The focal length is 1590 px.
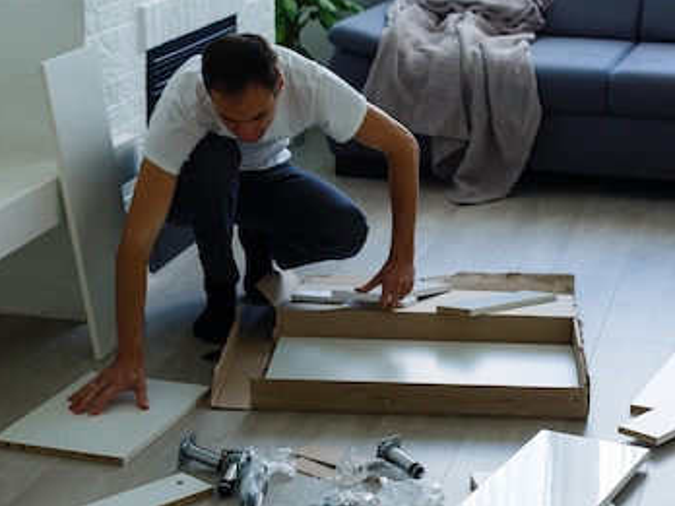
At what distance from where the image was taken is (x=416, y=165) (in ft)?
12.3

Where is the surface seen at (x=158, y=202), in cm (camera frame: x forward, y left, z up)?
(352, 39, 11)

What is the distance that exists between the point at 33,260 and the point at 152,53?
0.66 meters

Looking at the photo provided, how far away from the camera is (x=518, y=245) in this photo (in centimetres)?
471

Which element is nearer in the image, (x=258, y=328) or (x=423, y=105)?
(x=258, y=328)

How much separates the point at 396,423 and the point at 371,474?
30 centimetres

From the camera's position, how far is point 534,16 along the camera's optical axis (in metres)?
5.57

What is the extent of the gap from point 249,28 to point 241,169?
1057 millimetres

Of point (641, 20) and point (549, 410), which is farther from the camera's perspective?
point (641, 20)

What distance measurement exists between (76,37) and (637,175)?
2099mm

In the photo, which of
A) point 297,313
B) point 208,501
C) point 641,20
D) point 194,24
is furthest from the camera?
point 641,20

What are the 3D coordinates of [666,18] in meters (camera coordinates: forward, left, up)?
(5.55, -1.16, 0.83)

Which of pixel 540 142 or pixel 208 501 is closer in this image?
pixel 208 501

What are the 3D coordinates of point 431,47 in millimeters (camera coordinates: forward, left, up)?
(5279, -314, 686)

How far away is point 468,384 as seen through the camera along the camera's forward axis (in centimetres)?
343

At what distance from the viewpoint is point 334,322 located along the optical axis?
12.3 feet

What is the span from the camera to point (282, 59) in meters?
3.65

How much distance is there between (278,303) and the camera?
381 cm

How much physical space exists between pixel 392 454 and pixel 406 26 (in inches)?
97.5

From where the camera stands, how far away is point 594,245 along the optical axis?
4704mm

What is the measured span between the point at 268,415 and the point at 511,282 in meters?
0.76

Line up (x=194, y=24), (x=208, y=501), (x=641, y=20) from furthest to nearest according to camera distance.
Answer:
(x=641, y=20) > (x=194, y=24) > (x=208, y=501)

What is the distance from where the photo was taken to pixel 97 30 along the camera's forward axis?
12.9 ft
